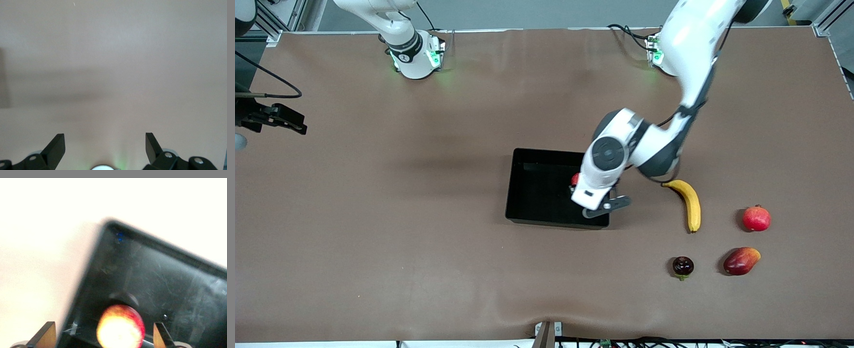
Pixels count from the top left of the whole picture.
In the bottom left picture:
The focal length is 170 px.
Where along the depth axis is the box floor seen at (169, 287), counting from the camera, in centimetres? approximately 29.0 cm
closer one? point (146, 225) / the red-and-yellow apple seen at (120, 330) the red-and-yellow apple seen at (120, 330)
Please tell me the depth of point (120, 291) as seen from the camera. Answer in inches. approximately 11.7 in
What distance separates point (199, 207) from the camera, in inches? approximately 10.5 in
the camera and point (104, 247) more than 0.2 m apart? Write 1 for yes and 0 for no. 1
